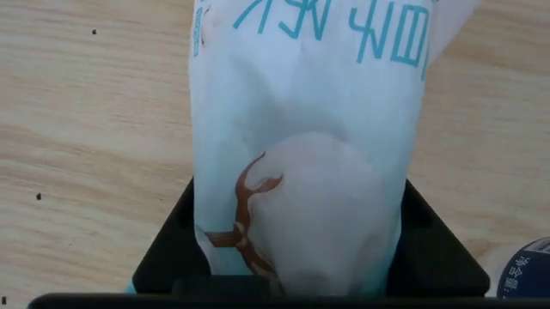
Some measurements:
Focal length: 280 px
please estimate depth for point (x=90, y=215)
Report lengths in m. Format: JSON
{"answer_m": 0.178}
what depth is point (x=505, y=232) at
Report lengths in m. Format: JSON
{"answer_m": 0.172}
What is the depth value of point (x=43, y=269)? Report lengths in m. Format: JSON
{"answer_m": 0.172}
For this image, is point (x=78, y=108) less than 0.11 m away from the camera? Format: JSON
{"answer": false}
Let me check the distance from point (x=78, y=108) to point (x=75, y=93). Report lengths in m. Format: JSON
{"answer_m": 0.012}
